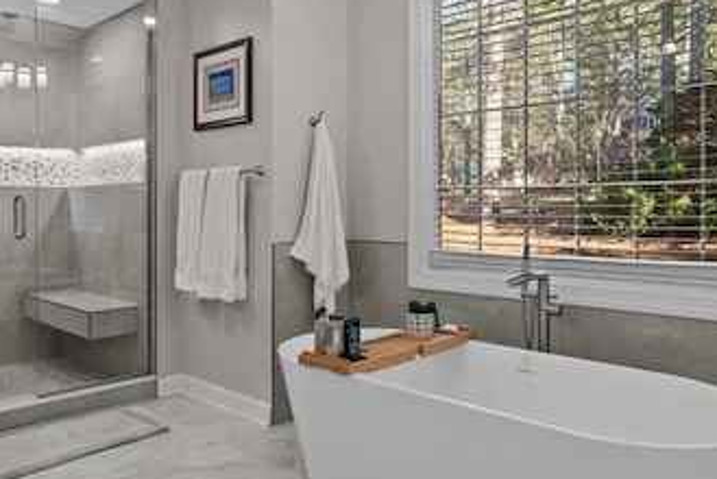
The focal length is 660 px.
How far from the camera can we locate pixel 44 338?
3.88 m

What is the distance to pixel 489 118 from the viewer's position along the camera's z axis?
302cm

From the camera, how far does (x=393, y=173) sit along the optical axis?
3351 mm

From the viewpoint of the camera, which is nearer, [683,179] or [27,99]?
[683,179]

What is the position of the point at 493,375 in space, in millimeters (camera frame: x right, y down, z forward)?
(537, 538, 2650)

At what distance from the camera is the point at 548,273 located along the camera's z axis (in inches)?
110

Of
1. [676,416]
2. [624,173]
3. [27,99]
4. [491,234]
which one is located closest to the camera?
[676,416]

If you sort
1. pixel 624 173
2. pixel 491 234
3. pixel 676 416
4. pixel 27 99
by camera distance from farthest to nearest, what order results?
pixel 27 99
pixel 491 234
pixel 624 173
pixel 676 416

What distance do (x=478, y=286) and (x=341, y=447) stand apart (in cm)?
109

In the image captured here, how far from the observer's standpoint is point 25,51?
3.81m

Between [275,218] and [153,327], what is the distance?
109 centimetres

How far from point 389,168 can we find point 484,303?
2.80ft

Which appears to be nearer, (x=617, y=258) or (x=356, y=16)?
(x=617, y=258)

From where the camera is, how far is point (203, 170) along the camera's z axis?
11.5 ft

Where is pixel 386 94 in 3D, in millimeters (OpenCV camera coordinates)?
(145, -752, 3351)

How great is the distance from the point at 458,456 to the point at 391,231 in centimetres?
160

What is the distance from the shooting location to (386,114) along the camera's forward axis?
3359 millimetres

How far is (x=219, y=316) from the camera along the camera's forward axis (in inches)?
142

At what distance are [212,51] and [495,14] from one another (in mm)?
1521

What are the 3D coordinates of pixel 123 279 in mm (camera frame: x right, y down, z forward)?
(-1390, 232, 3855)

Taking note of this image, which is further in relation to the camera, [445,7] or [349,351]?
[445,7]

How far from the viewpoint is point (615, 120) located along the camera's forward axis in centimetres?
258

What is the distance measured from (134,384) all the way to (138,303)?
455 mm
